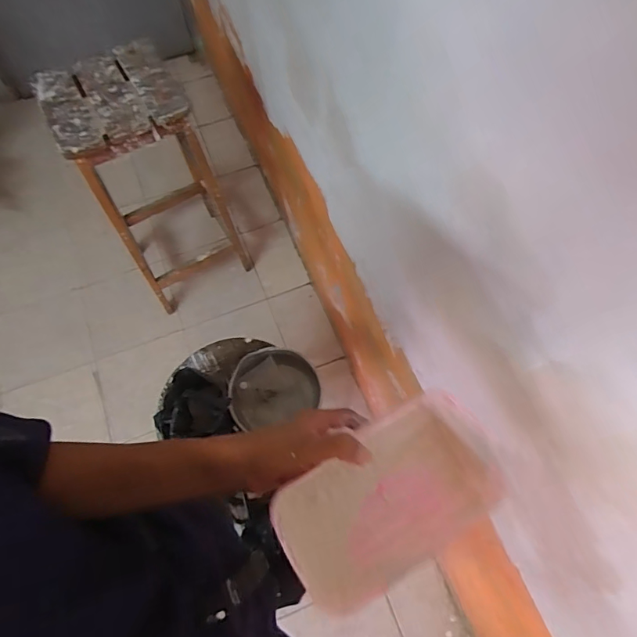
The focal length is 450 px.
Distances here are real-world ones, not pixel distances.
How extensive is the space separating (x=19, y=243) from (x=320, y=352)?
1205 mm

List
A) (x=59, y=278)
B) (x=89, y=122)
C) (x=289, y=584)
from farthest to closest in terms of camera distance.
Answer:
(x=59, y=278) → (x=289, y=584) → (x=89, y=122)

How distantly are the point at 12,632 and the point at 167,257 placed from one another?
4.934ft

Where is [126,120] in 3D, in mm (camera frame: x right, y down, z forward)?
(-427, -439, 1010)

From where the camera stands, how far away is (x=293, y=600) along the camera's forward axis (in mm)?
1203

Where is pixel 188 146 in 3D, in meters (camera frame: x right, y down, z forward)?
(-0.389, -0.513, 1.357)

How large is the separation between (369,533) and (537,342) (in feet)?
0.771

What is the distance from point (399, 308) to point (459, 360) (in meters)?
0.241

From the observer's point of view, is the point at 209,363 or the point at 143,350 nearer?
the point at 209,363

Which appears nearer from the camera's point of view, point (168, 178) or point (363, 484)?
point (363, 484)

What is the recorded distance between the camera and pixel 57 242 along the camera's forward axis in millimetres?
1710

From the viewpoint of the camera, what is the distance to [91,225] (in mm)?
1719

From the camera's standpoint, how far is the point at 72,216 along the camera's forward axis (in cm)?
171.9

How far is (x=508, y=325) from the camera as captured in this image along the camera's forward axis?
1.472ft

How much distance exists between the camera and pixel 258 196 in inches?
71.48

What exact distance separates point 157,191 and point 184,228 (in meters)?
0.228

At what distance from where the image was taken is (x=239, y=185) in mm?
1857

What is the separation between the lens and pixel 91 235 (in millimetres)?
1721

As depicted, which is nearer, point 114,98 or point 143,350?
point 114,98

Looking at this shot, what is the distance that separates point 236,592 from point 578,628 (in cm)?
42.5

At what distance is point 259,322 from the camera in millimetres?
1572

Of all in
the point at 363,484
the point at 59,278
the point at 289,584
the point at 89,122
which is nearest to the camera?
the point at 363,484

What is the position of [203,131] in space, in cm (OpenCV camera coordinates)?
(-49.6, -80.5, 195.3)
